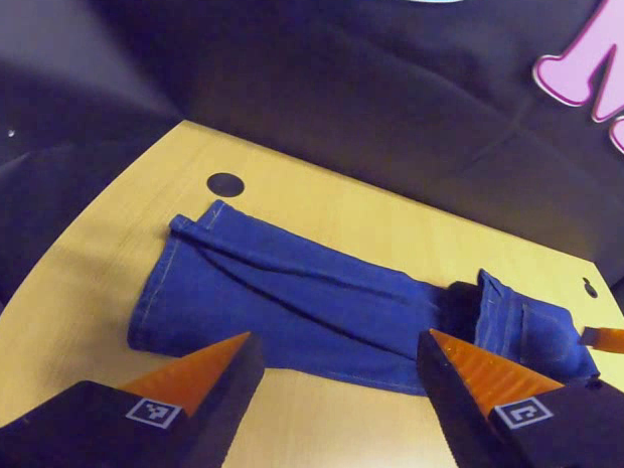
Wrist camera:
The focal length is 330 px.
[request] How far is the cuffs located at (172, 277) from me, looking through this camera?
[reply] About 32.4 centimetres.
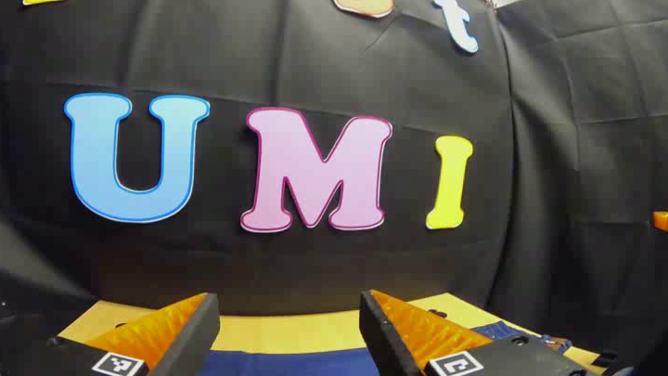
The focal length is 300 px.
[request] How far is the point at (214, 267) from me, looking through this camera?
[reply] About 55.3 centimetres.
